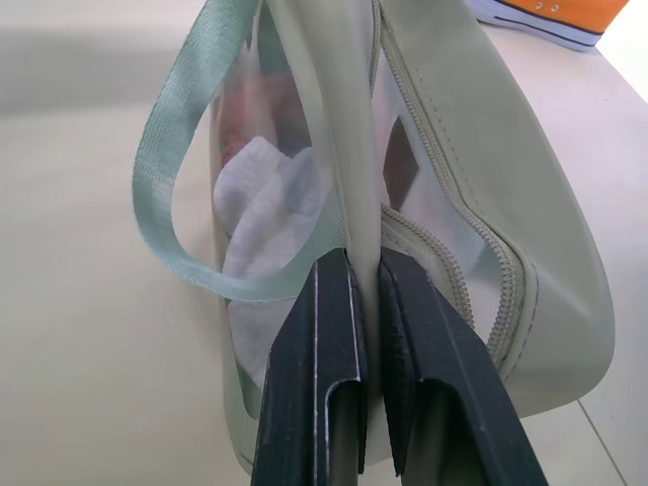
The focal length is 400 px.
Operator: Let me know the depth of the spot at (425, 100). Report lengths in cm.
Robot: The spot at (425, 100) sits about 12 cm away.
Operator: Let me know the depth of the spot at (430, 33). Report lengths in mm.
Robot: Roughly 136 mm.
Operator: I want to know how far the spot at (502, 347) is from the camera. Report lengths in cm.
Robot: The spot at (502, 347) sits about 9 cm away.
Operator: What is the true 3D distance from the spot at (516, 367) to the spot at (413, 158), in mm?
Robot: About 72 mm.
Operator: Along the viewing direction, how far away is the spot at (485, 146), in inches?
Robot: Estimated at 5 in.
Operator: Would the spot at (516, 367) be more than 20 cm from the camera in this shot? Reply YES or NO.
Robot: NO
